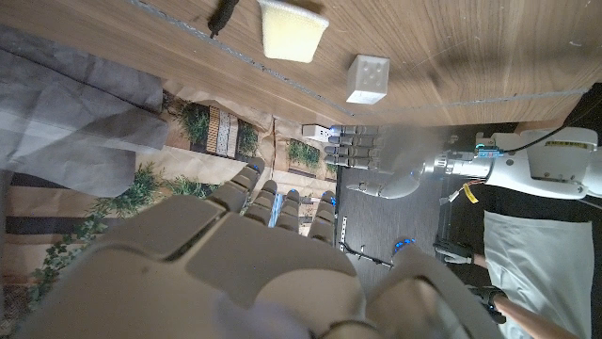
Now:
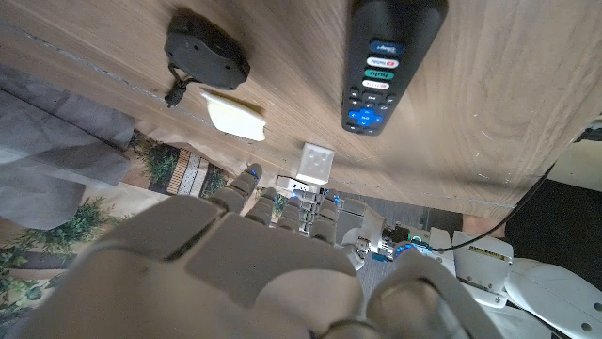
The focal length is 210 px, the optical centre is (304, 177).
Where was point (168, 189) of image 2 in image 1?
[207, 148]
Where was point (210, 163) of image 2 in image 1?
[239, 118]
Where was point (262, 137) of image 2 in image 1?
[311, 58]
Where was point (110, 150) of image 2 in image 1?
[147, 114]
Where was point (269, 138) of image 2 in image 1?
[314, 62]
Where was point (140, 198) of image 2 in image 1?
[185, 159]
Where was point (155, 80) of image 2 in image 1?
[199, 0]
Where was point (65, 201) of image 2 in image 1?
[122, 168]
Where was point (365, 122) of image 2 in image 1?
out of view
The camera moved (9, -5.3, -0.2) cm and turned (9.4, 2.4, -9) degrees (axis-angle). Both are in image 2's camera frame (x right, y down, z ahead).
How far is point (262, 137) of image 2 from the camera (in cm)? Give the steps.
Same point in image 1: (311, 58)
Lens distortion: small, but non-square pixels can throw off triangulation
Depth by eye ≈ 35.4 cm
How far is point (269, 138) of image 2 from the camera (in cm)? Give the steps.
Same point in image 1: (314, 62)
Lens distortion: small, but non-square pixels can throw off triangulation
Depth by eye ≈ 40.0 cm
